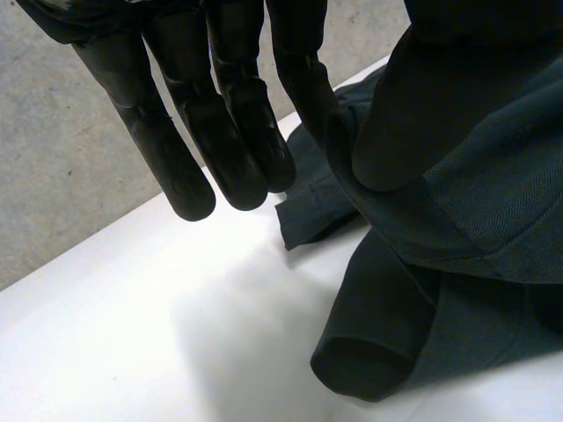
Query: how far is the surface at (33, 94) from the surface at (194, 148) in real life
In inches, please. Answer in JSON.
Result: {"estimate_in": 9.5}
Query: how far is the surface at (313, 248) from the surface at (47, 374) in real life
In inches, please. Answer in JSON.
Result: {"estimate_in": 9.3}
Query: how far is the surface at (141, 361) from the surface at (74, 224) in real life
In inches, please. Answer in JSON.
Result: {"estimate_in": 15.4}
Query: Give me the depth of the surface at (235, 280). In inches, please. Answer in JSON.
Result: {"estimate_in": 10.8}
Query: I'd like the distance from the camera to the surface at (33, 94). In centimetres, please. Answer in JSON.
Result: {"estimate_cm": 48.3}
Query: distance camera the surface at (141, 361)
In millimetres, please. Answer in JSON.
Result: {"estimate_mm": 239}
